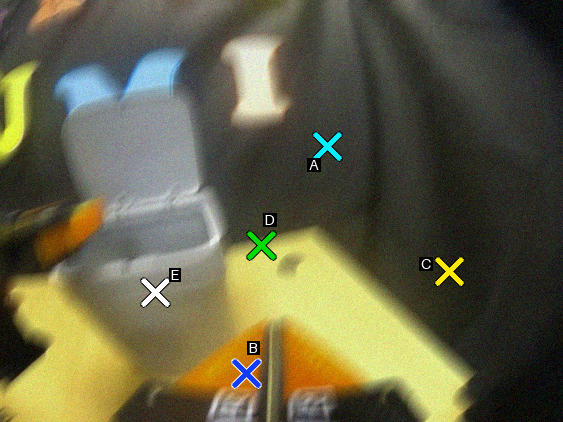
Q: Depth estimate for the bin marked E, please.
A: Roughly 207 mm
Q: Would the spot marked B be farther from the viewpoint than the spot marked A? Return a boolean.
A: False
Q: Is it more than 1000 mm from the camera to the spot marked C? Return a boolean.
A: False
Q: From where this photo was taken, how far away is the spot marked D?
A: Roughly 725 mm
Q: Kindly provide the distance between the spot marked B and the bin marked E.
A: Roughly 164 mm
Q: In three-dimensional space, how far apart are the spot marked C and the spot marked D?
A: Roughly 606 mm
